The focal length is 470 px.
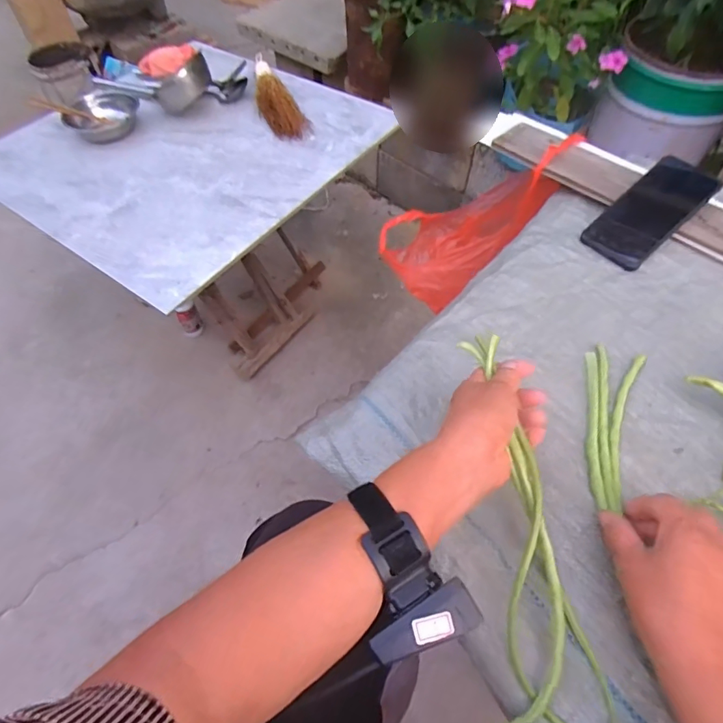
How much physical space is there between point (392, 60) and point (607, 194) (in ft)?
3.509

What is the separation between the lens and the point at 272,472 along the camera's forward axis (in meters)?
1.280

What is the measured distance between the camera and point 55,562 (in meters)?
1.039

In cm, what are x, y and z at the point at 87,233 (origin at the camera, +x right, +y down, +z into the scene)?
(-54.7, -25.5, 92.5)

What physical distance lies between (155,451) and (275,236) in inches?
31.06

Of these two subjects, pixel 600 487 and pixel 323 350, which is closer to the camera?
pixel 600 487

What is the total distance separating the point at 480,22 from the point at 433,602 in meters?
1.287

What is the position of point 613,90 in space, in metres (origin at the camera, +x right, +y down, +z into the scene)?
(0.570, -0.614, 1.076)

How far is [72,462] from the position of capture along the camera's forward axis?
121.8 centimetres

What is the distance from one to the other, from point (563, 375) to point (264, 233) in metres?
0.662

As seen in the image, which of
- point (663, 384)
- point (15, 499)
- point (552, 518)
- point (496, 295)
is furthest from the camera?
point (15, 499)

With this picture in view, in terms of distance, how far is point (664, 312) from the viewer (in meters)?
0.544

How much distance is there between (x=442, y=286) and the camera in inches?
34.68

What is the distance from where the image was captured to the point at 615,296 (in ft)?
1.854

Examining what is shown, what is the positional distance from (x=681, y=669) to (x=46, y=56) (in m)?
2.479

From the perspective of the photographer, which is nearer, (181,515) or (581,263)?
(581,263)

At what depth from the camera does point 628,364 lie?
20.14 inches

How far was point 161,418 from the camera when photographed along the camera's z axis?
4.220ft

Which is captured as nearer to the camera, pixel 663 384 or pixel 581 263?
pixel 663 384

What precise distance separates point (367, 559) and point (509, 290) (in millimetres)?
391

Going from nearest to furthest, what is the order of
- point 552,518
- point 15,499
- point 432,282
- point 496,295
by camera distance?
point 552,518
point 496,295
point 432,282
point 15,499

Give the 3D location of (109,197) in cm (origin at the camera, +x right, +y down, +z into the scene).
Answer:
(-56.3, -36.7, 103.6)

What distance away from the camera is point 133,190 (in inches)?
41.68
